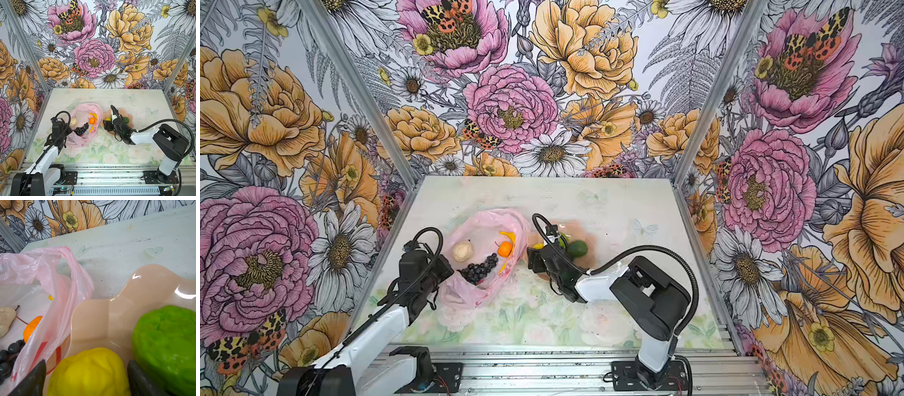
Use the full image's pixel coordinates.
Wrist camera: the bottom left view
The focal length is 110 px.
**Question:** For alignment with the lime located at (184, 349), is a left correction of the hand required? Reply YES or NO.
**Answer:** NO

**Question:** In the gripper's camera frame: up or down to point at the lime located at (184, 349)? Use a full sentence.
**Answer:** In image space, the end effector points at the lime located at (184, 349) after moving up.

